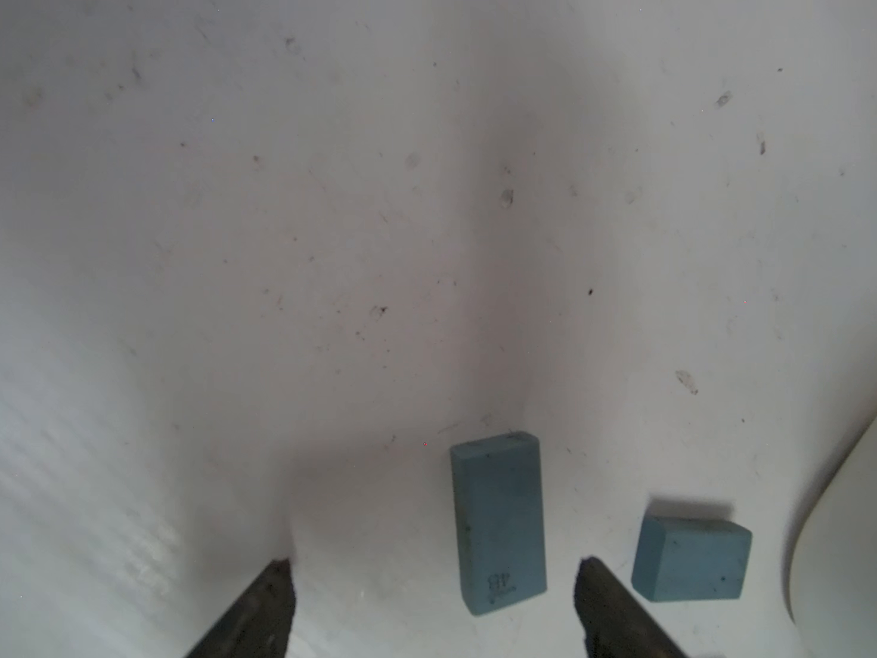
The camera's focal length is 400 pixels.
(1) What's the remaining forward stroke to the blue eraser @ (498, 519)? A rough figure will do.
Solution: Approx. 0.02 m
